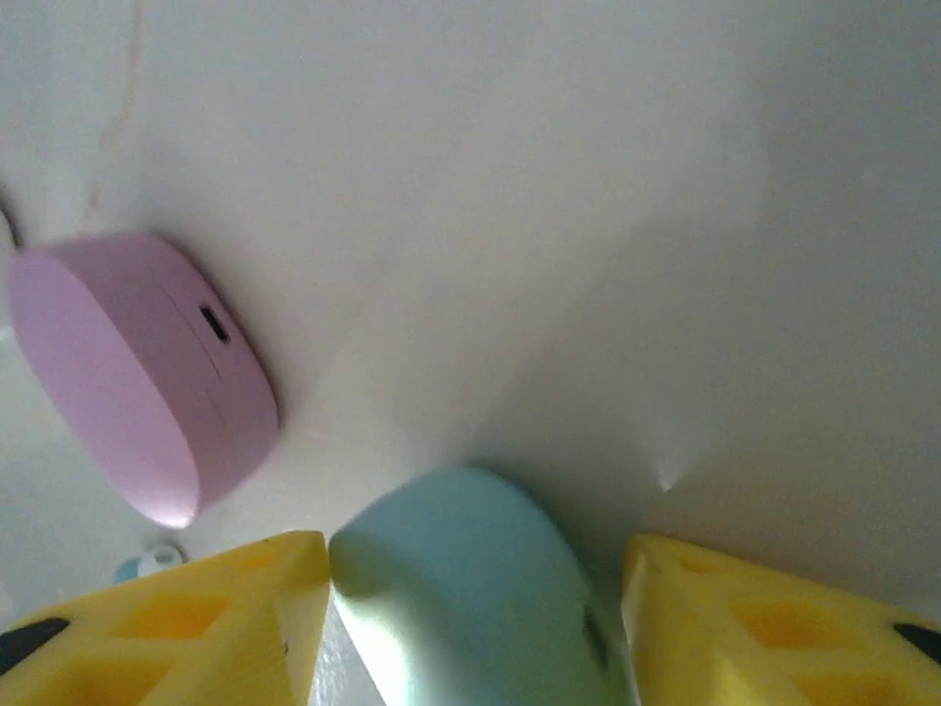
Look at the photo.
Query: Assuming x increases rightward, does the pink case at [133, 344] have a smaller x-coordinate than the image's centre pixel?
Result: yes
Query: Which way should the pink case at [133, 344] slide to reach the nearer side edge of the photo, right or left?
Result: left
